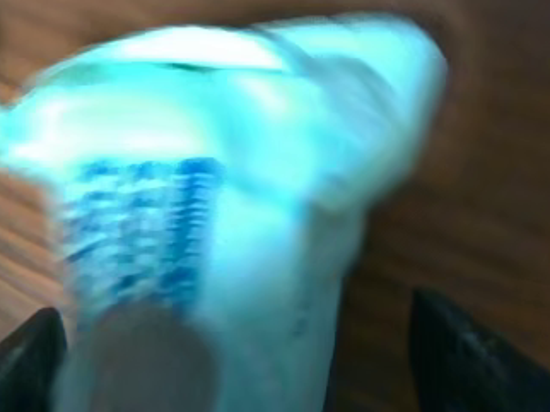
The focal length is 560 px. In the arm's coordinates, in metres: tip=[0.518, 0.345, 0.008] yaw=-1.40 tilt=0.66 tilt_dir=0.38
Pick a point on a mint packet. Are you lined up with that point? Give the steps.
Mint packet: at (228, 164)
Going straight down, the gripper lands at: (221, 348)
Gap right in the image ≈ 0.006 m
Gap up in the image ≈ 0.026 m
Image right, in the arm's axes = (cos(yaw), sin(yaw)) = (cos(-1.40), sin(-1.40)) = (0.170, -0.985)
Image up, in the arm's axes = (-sin(yaw), cos(yaw)) = (0.985, 0.170)
Move = gap right · image right + gap up · image up = 0.006 · (0.170, -0.985) + 0.026 · (0.985, 0.170) = (0.027, -0.001) m
New position = tip + move = (0.518, 0.345) + (0.027, -0.001) = (0.545, 0.344) m
Length of the move = √(0.027² + (-0.001)²) = 0.027 m
Lined up (within 0.02 m)? 0.027 ≥ 0.02, so no
